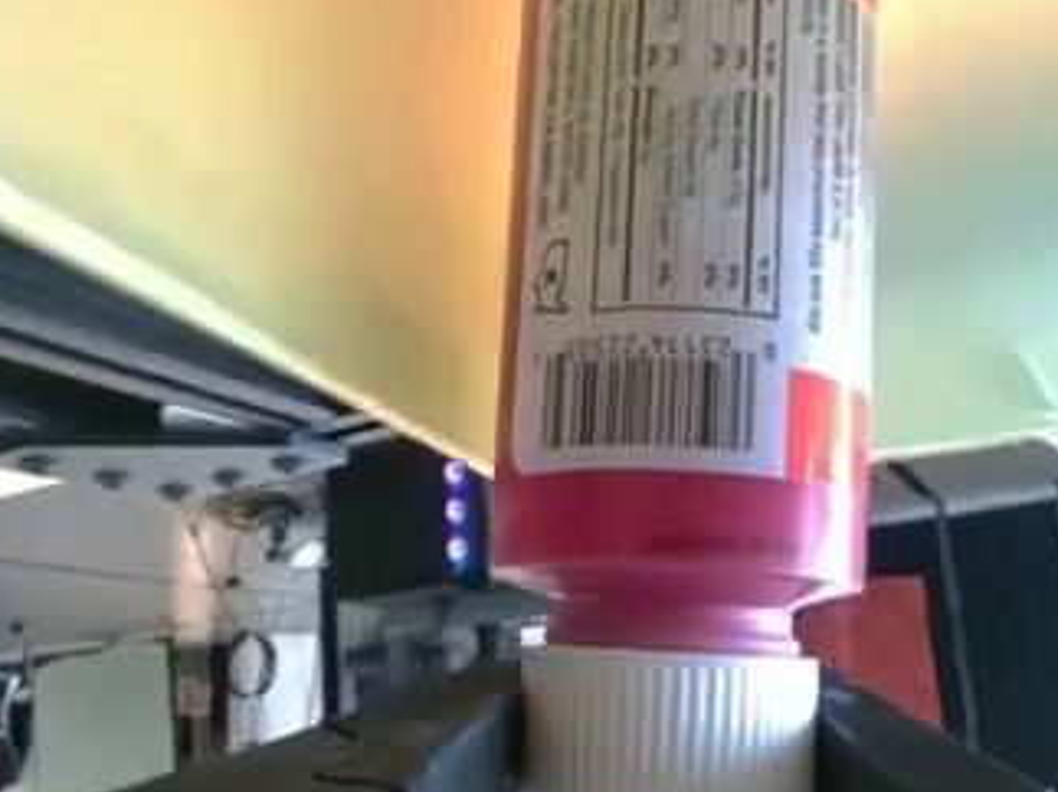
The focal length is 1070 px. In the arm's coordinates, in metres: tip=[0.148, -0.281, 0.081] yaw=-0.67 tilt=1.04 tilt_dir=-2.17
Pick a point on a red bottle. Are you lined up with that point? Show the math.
Red bottle: at (686, 230)
Where the gripper would land if lowered vertically: (595, 75)
Error right in the image: about 0.004 m
Error up in the image: about 0.024 m (measured parallel to the ground, though from here the point appears below the landing spot)
Image right, in the arm's axes = (cos(yaw), sin(yaw)) = (cos(-0.67), sin(-0.67)) = (0.784, -0.621)
Image up, in the arm's axes = (-sin(yaw), cos(yaw)) = (0.621, 0.784)
Move = error right * image right + error up * image up = 0.004 * (0.784, -0.621) + 0.024 * (0.621, 0.784) = (0.018, 0.016) m
Target = tip + move = (0.148, -0.281) + (0.018, 0.016) = (0.166, -0.265) m
Length of the move = sqrt(0.018^2 + 0.016^2) = 0.024 m
Lined up (within 0.02 m)? 0.024 >= 0.02, so no
